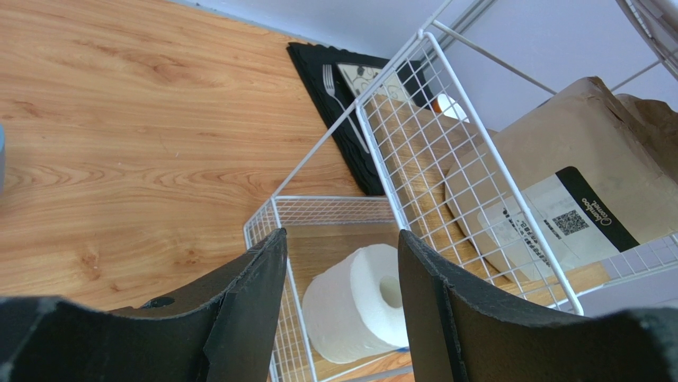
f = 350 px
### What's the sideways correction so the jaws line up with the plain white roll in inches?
0.3 inches right

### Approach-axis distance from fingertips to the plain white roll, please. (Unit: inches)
2.1 inches

